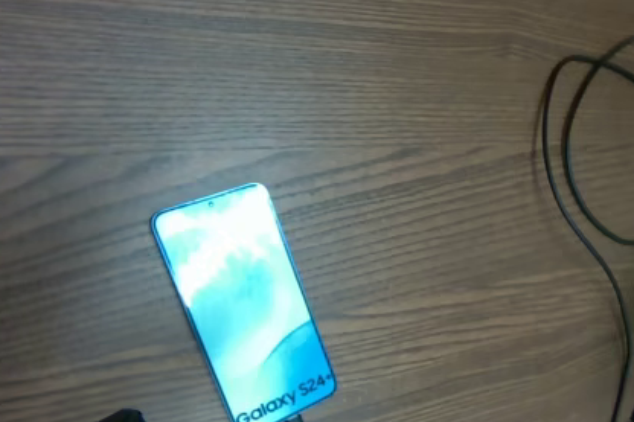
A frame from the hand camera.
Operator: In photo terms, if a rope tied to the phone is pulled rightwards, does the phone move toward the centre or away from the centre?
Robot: toward the centre
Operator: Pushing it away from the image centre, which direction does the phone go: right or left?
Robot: left
